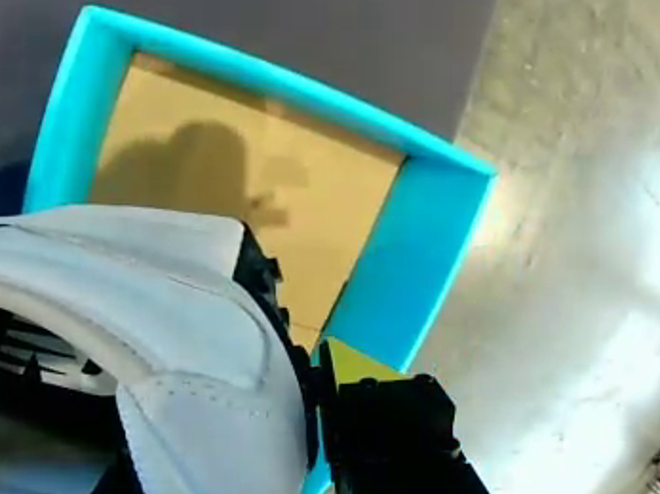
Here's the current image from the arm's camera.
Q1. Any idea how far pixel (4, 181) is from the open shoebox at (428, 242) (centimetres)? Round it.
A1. 41 centimetres

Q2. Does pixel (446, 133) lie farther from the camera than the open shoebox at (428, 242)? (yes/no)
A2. yes

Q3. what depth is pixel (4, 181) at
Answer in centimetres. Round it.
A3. 30 centimetres

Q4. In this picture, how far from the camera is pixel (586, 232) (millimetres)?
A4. 1645 millimetres

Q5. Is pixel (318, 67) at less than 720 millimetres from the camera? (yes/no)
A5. yes

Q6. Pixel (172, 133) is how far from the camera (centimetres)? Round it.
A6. 33 centimetres

